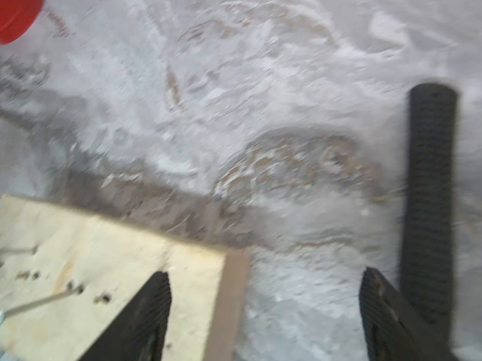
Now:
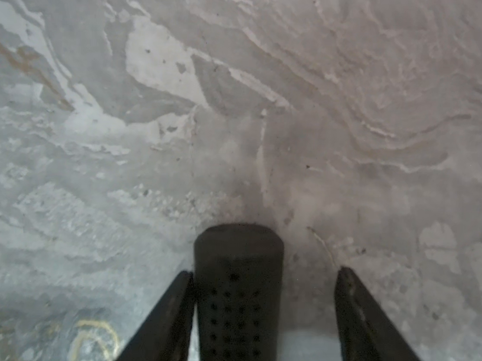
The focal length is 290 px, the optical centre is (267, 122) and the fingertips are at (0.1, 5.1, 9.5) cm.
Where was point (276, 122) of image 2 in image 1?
[450, 53]
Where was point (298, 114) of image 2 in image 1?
[463, 49]
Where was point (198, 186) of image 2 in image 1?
[404, 80]
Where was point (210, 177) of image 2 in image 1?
[411, 76]
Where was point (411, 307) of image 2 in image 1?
out of view
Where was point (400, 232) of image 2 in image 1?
out of view
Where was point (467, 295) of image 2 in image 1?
out of view
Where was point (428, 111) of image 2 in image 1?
out of view
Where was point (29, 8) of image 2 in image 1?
[325, 10]
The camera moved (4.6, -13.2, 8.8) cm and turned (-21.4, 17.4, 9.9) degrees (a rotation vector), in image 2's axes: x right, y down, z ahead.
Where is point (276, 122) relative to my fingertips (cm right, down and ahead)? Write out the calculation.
Match in image 1: (450, 53)
Lens distortion: small
Without the rotation = (450, 53) rotated by (21.4, -17.4, -9.9) degrees = (341, -86)
Parallax in y = -86 - 122 = -208 px
Pixels from centre = -86 - 122 = -208 px
Depth = (focal length · move down - pixels from centre · move ahead) / parallax = (290 · (-13.2) - (-208) · 8.8) / (-208) = (-3828 - (-1830.4)) / (-208) = -1997.6 / (-208) = 9.6 cm
Right of the camera = (x - centre x) · depth / focal length = (276 - 267) · 9.6 / 290 = 0.3 cm
Down from the camera = (y - centre y) · depth / focal length = (122 - 122) · 9.6 / 290 = 0.0 cm
Offset = (right, down, depth) - fingertips = (0.3, 0.0, 9.6) - (0.1, 5.1, 9.5) = (0.2, -5.1, 0.1) cm
Between the fingers? no
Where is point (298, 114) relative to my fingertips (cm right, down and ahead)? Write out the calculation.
Match in image 1: (463, 49)
Lens distortion: small
Without the rotation = (463, 49) rotated by (21.4, -17.4, -9.9) degrees = (353, -92)
Parallax in y = -92 - 114 = -206 px
Pixels from centre = -92 - 122 = -214 px
Depth = (focal length · move down - pixels from centre · move ahead) / parallax = (290 · (-13.2) - (-214) · 8.8) / (-206) = (-3828 - (-1883.2)) / (-206) = -1944.8 / (-206) = 9.4 cm
Right of the camera = (x - centre x) · depth / focal length = (298 - 267) · 9.4 / 290 = 1.0 cm
Down from the camera = (y - centre y) · depth / focal length = (114 - 122) · 9.4 / 290 = -0.3 cm
Offset = (right, down, depth) - fingertips = (1.0, -0.3, 9.4) - (0.1, 5.1, 9.5) = (0.9, -5.4, -0.1) cm
Between the fingers? no
